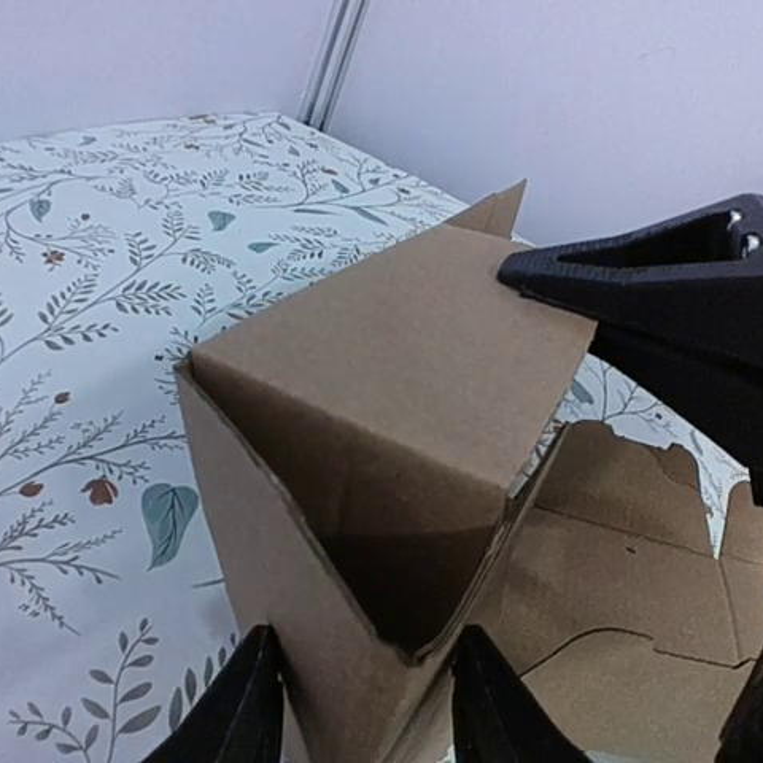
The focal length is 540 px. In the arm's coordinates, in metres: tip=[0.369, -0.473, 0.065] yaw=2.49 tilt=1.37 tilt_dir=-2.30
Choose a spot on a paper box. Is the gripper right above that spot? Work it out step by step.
Paper box: pixel (387, 396)
Spot straight below the gripper: (367, 653)
Gap right in the image ≈ -0.011 m (measured in the arm's xy plane; from this camera angle, the point appears right of the landing spot)
Gap up in the image ≈ 0.022 m
Image right, in the arm's axes = (cos(yaw), sin(yaw)) = (cos(2.49), sin(2.49)) = (-0.795, 0.606)
Image up, in the arm's axes = (-sin(yaw), cos(yaw)) = (-0.606, -0.795)
Move = gap right × image right + gap up × image up = -0.011 × (-0.795, 0.606) + 0.022 × (-0.606, -0.795) = (-0.005, -0.024) m
Goal = tip + move = (0.369, -0.473) + (-0.005, -0.024) = (0.364, -0.497) m
Length of the move = √((-0.005)² + (-0.024)²) = 0.025 m
Lined up (within 0.02 m)? 0.025 ≥ 0.02, so no
